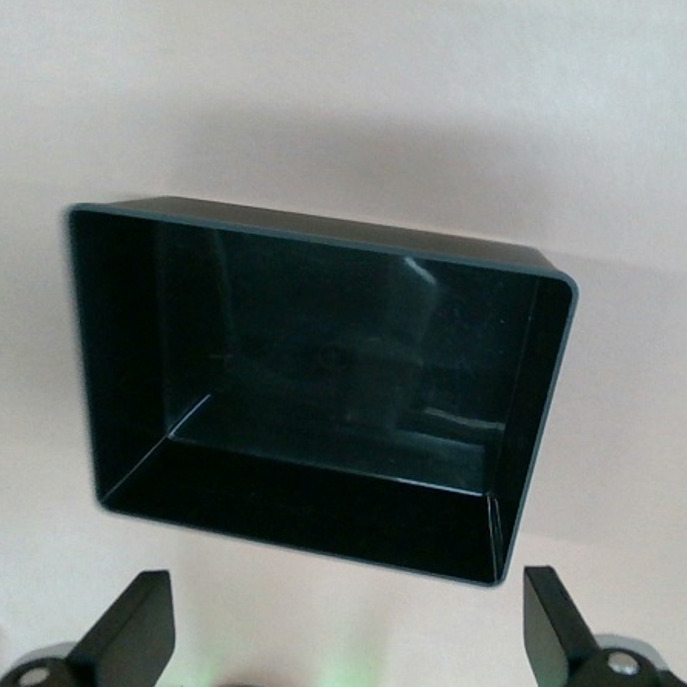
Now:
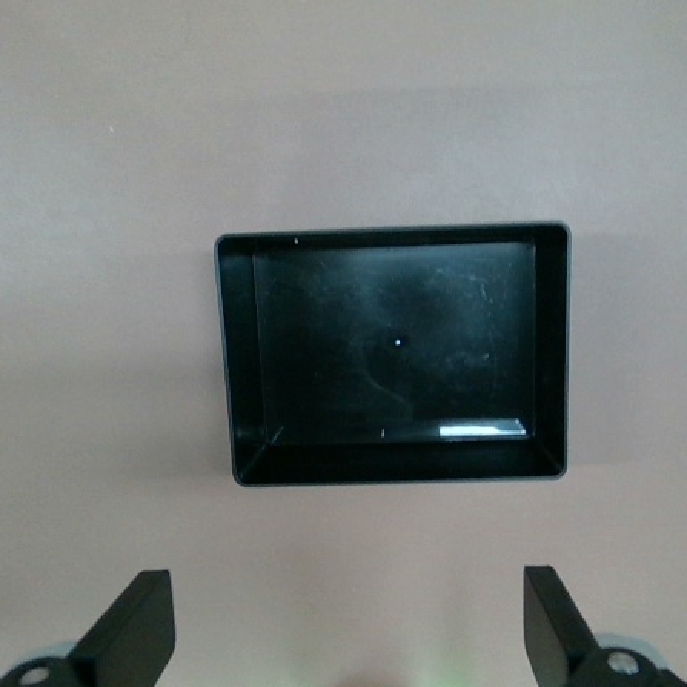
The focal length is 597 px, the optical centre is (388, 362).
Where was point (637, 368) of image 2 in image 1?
[641, 447]
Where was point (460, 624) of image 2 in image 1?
[367, 656]
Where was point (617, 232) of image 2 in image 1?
[663, 270]
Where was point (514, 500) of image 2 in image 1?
hidden
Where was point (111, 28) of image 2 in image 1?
out of view
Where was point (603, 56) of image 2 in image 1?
out of view
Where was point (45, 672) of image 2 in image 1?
on the gripper
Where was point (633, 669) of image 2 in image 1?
on the gripper
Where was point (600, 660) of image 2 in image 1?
on the gripper
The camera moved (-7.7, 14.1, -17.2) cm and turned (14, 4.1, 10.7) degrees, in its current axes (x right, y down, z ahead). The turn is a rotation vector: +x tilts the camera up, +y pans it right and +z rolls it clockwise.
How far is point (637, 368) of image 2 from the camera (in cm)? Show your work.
In image 1: (641, 447)
Lens distortion: small
Without the rotation = (641, 447) rotated by (-14, -4.1, -10.7) degrees = (630, 551)
Disparity in y = 551 − 368 = 183 px
Pixels from centre = 551 − 362 = 189 px
Depth = (focal length × move down − pixels from centre × move ahead) / disparity = (597 × 14.1 − 189 × (-17.2)) / 183 = (8417.7 − (-3250.8)) / 183 = 11668.5 / 183 = 63.8 cm
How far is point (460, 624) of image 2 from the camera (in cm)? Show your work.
In image 1: (367, 656)
Lens distortion: small
Without the rotation = (367, 656) rotated by (-14, -4.1, -10.7) degrees = (397, 870)
Disparity in y = 870 − 624 = 246 px
Pixels from centre = 870 − 362 = 508 px
Depth = (focal length × move down − pixels from centre × move ahead) / disparity = (597 × 14.1 − 508 × (-17.2)) / 246 = (8417.7 − (-8737.6)) / 246 = 17155.3 / 246 = 69.7 cm
